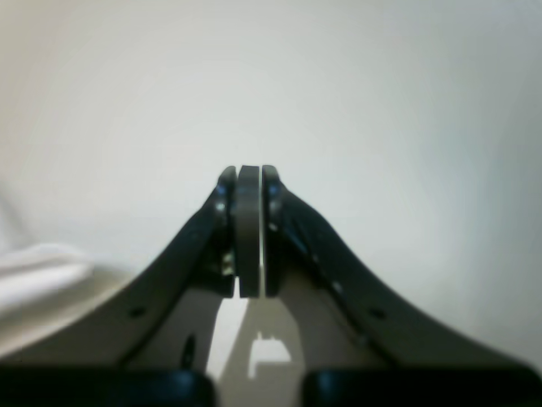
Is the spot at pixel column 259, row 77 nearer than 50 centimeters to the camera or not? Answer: yes
